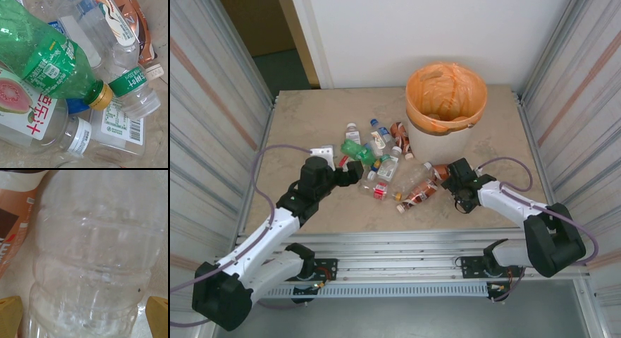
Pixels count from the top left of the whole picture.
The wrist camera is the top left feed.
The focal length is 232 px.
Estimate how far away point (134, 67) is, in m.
0.255
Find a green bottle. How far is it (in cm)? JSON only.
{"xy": [34, 51], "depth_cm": 20.6}
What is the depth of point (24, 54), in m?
0.206
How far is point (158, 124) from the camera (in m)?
0.331
